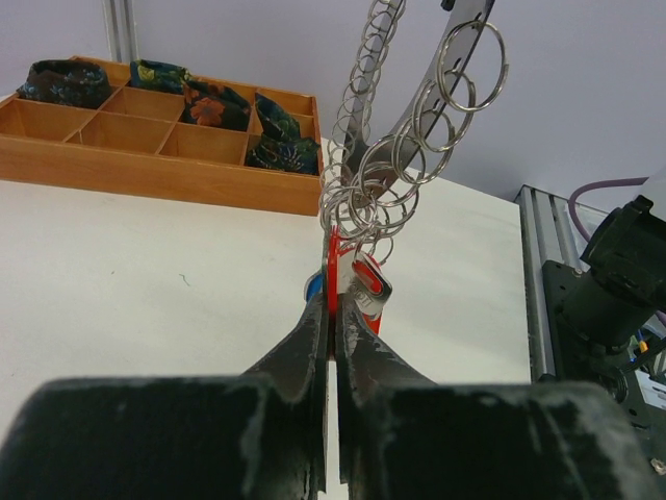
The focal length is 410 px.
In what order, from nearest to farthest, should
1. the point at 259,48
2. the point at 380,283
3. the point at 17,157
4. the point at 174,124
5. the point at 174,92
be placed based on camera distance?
1. the point at 380,283
2. the point at 17,157
3. the point at 174,124
4. the point at 174,92
5. the point at 259,48

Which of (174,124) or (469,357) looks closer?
(469,357)

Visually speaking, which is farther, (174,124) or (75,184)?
(174,124)

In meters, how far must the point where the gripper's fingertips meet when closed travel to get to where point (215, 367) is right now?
0.181

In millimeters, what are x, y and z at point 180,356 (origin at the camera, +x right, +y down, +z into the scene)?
(-115, 78, 293)

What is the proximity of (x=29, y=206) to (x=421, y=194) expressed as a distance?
44.7 centimetres

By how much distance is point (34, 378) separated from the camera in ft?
0.852

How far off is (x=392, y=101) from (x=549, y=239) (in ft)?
1.014

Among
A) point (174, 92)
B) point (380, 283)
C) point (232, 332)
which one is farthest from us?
point (174, 92)

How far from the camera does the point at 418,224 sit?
0.499m

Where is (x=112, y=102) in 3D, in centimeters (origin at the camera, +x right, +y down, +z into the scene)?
(-27.5, -17.8, 48.8)

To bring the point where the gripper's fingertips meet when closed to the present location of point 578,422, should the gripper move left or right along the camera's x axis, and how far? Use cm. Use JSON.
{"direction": "right", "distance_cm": 2.1}

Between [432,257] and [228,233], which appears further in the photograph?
[432,257]

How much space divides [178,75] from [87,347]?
1.339 ft

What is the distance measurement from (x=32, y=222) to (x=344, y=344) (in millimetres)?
392

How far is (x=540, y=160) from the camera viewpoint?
2.046 ft

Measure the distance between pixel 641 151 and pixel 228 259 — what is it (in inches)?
23.34

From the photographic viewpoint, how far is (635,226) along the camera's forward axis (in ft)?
1.007

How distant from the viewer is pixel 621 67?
529mm

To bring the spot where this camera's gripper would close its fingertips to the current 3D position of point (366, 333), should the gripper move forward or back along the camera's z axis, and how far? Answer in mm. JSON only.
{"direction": "back", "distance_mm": 45}

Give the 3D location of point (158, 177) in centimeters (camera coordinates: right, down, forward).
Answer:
(-18.6, -7.4, 41.6)

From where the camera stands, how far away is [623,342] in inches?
14.32

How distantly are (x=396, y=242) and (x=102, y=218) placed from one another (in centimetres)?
30.3

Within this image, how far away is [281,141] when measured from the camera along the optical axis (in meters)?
0.448

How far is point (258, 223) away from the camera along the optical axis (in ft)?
1.428

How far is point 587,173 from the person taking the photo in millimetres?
614

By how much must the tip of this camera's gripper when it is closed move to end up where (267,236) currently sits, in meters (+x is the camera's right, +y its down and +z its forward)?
(-0.071, -0.032, 0.272)
